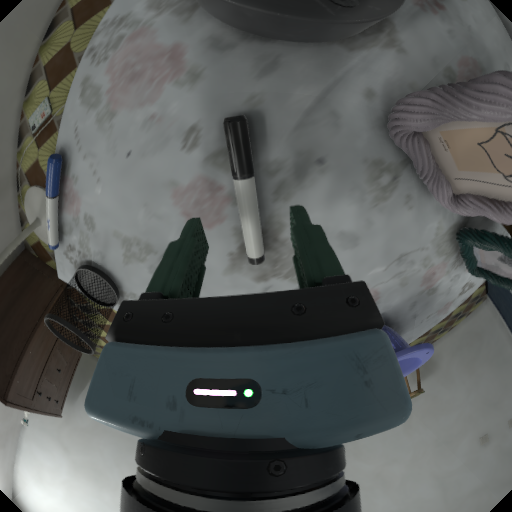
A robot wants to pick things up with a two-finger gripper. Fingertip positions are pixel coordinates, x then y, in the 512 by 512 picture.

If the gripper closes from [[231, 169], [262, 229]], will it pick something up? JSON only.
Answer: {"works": false, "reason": "too_narrow"}

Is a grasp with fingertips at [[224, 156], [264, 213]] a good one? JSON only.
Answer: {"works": false, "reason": "too_narrow"}

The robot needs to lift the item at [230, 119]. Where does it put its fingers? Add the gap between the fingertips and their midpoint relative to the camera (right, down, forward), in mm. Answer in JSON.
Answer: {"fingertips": [[224, 197], [269, 191]], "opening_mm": 39, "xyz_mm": [-8, -53, 174]}

